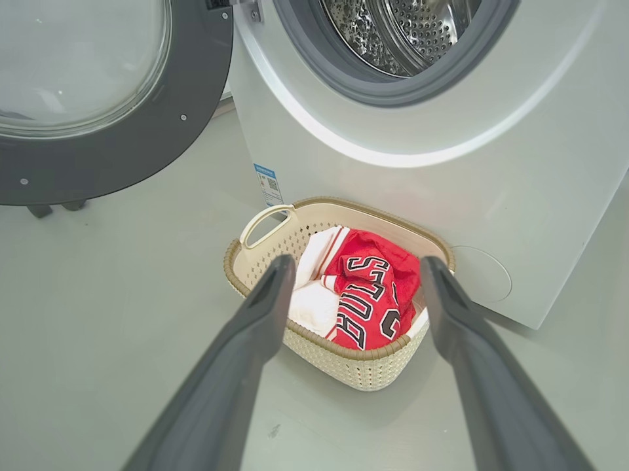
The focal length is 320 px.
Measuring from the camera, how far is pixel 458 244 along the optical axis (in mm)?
454

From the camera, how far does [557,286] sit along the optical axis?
1.273 ft

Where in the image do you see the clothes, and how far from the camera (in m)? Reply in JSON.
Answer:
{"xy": [371, 295], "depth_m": 0.442}

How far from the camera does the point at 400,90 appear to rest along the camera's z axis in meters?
0.410

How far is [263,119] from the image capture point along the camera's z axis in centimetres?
59.4

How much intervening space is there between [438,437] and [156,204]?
882mm

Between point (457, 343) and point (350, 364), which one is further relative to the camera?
point (350, 364)

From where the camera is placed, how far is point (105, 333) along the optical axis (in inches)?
23.59

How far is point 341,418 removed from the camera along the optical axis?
418mm

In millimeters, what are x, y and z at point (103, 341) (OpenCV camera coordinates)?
(-375, 190, 585)

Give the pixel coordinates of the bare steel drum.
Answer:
(404,33)

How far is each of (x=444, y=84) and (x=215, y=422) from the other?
0.414 meters

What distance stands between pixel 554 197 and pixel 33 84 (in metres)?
0.602

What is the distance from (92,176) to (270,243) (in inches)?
10.19

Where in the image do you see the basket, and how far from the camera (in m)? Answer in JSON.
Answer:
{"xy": [263, 225], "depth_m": 0.549}

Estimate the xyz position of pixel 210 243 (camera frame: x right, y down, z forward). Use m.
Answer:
(-0.239, 0.019, 0.765)

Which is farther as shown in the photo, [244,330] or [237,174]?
[237,174]

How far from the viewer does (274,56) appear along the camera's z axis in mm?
517

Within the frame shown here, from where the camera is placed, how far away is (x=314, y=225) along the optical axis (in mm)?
577

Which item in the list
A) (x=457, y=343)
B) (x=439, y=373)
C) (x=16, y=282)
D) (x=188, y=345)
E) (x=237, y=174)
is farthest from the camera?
(x=237, y=174)
